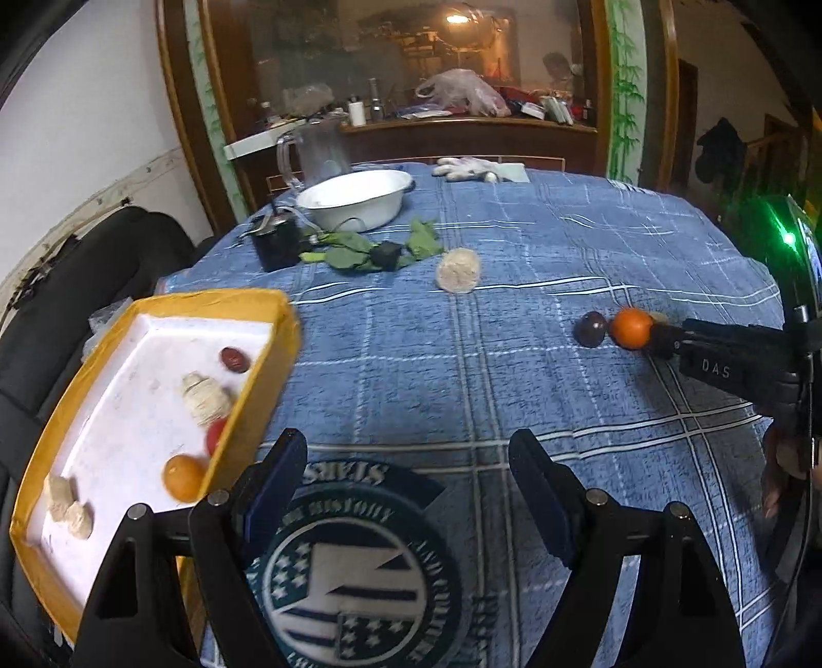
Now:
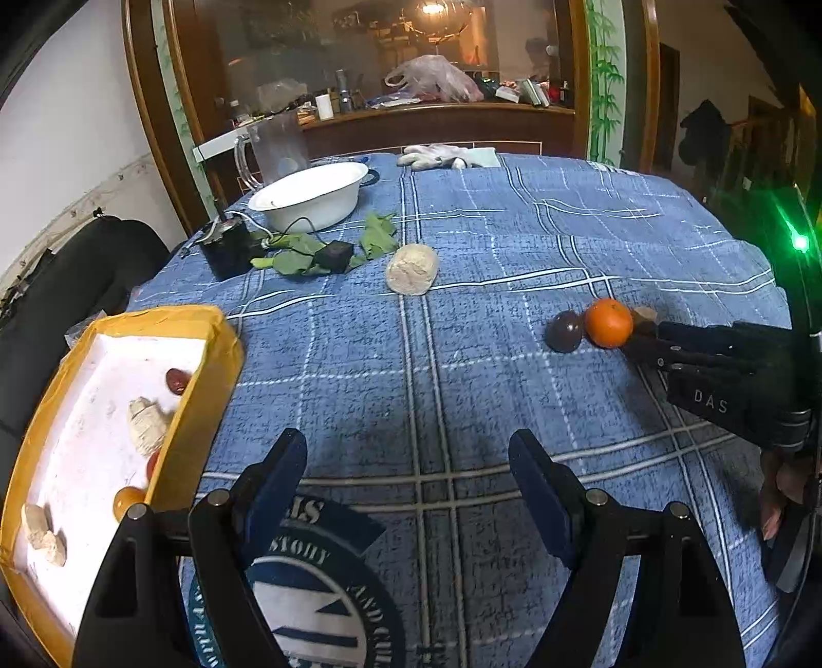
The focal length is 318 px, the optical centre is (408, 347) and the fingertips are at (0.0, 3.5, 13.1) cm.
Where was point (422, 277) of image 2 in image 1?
[469, 277]
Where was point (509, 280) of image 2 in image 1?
[542, 284]
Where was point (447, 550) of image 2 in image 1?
[498, 506]
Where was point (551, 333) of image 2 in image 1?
[579, 330]
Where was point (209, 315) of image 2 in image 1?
[273, 298]
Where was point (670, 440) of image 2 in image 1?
[679, 423]
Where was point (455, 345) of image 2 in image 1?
[499, 336]
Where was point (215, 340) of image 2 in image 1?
[281, 321]
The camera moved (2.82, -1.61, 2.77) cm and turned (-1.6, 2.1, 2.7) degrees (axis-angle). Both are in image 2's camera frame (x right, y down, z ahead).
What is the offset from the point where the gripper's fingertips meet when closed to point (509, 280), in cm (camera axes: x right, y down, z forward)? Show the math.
Match in image 1: (542, 284)
Lens distortion: too large to triangulate
Depth by eye ≈ 24.2 cm
Right of the camera ≈ 8.1 cm
Down from the camera ≈ -5.4 cm
Offset = (right, down, depth) − fingertips = (8.1, -5.4, 24.2) − (0.0, 3.5, 13.1) = (8.1, -8.9, 11.1) cm
Between the fingers? no
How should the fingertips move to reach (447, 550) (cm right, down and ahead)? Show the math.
Match in image 1: (498, 506)
Lens distortion: too large to triangulate
Depth by eye ≈ 12.3 cm
Right of the camera ≈ 1.8 cm
Down from the camera ≈ 9.2 cm
Offset = (right, down, depth) − fingertips = (1.8, 9.2, 12.3) − (0.0, 3.5, 13.1) = (1.8, 5.7, -0.8) cm
Between the fingers? no
